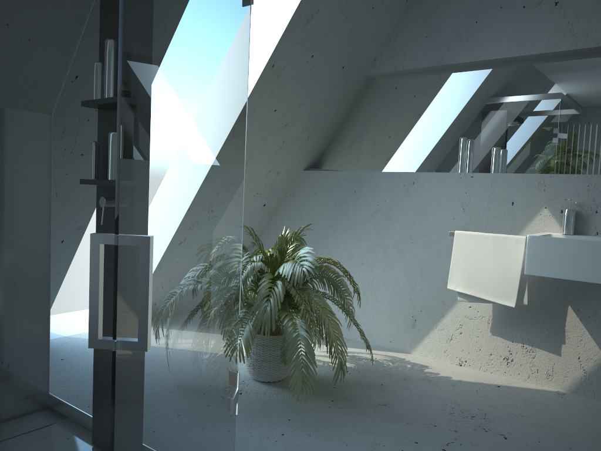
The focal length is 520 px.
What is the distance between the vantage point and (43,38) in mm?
2122

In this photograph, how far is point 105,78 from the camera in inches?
74.4

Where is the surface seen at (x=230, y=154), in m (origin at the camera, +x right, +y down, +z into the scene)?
(-0.19, -0.19, 1.38)

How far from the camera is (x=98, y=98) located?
1.95 metres

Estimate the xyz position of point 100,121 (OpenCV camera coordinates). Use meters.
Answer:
(-0.78, -0.40, 2.03)

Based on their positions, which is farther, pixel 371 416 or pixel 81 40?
pixel 371 416

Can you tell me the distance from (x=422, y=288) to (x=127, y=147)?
302 cm

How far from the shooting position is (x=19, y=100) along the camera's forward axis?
88.1 inches

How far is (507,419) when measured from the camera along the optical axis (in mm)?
2539

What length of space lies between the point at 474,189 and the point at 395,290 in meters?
0.86

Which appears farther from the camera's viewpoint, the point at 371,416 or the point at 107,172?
the point at 371,416

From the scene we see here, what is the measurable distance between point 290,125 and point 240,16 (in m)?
2.13

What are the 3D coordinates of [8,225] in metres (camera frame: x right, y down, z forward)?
(-1.27, 0.00, 2.27)

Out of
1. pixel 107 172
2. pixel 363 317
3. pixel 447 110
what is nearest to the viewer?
pixel 107 172

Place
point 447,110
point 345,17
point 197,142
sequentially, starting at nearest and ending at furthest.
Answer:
point 197,142, point 345,17, point 447,110

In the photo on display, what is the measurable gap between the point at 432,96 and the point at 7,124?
8.33 feet

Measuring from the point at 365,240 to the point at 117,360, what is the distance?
3.13 metres

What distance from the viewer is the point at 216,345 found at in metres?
1.32

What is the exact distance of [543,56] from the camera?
303 cm

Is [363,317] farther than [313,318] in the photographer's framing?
Yes

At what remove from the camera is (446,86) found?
3.45 metres

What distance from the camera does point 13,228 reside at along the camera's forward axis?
7.49ft

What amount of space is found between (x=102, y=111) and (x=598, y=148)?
260 cm
